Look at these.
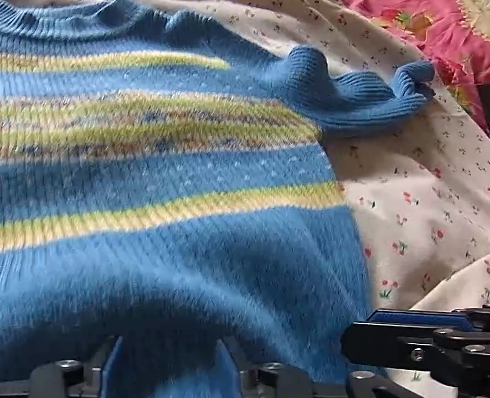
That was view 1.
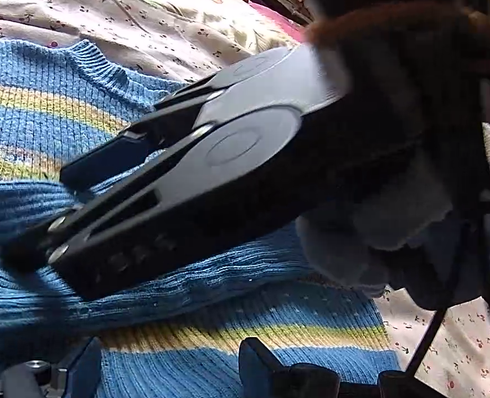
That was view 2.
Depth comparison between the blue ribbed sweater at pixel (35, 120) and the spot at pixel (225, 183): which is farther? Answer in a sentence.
My answer is the blue ribbed sweater at pixel (35, 120).
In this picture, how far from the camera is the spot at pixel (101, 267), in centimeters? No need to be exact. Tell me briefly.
Looks like 12 cm.
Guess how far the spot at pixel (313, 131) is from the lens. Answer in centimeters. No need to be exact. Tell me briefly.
Around 11 cm.
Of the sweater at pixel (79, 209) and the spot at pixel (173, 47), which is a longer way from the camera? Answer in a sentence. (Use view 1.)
The spot at pixel (173, 47) is deeper.
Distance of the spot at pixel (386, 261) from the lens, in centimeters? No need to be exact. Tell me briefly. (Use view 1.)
27 cm.
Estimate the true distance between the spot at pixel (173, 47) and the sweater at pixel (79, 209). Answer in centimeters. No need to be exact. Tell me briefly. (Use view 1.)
Around 21 cm, point to point.
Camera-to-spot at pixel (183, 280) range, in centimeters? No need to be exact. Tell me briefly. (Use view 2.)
Roughly 19 cm from the viewpoint.
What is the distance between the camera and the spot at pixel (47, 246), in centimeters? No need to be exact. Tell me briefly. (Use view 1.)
Roughly 18 cm.
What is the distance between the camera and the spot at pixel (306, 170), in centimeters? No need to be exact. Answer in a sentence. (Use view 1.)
It's about 30 cm away.
